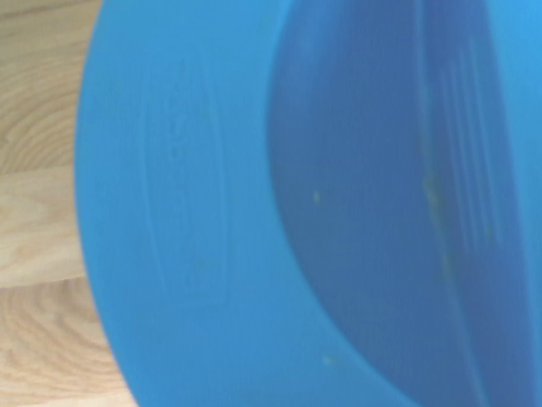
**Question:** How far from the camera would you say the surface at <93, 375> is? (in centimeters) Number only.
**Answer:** 32.4

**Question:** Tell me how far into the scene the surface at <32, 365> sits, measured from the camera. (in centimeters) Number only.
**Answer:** 32.4

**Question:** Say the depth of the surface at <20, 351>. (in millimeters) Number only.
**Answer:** 325

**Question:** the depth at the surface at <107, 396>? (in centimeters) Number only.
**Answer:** 32.3

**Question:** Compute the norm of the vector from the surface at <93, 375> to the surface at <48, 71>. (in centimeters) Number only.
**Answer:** 13.8

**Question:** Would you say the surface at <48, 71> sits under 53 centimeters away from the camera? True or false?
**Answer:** True.

